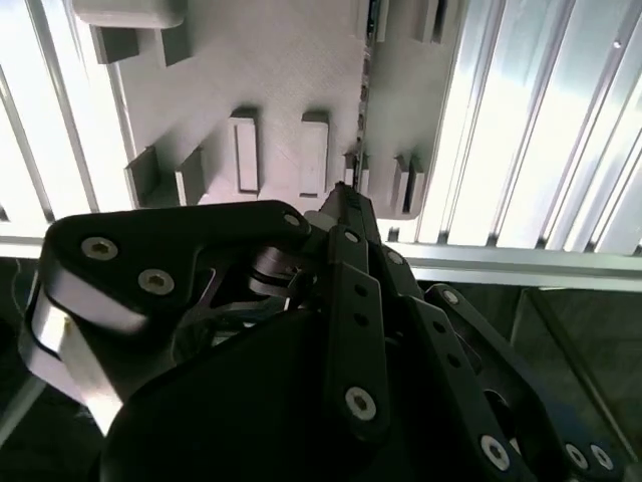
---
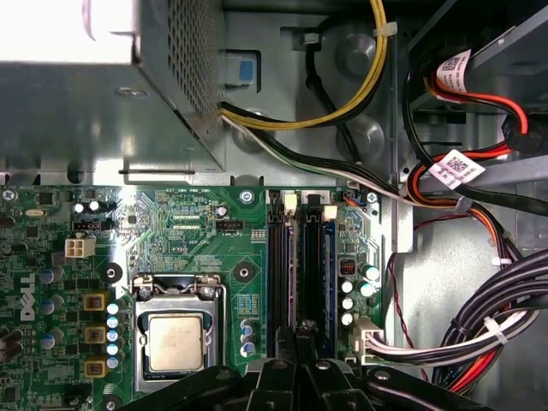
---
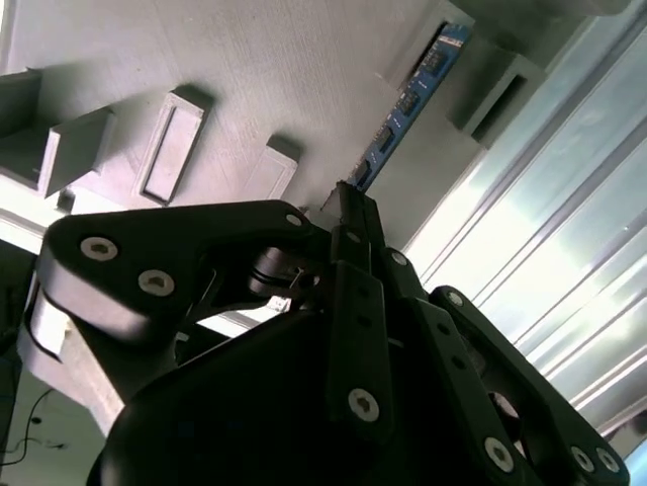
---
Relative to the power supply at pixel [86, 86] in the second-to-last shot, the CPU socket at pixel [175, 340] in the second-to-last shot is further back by 4.9 inches.
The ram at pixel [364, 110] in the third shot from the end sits 10.0 inches from the camera.
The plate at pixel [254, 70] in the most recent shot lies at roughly 6.9 inches from the camera.
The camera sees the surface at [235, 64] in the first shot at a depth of 9.7 inches.
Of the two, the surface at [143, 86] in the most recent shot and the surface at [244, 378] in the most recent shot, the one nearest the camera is the surface at [244, 378] in the most recent shot.
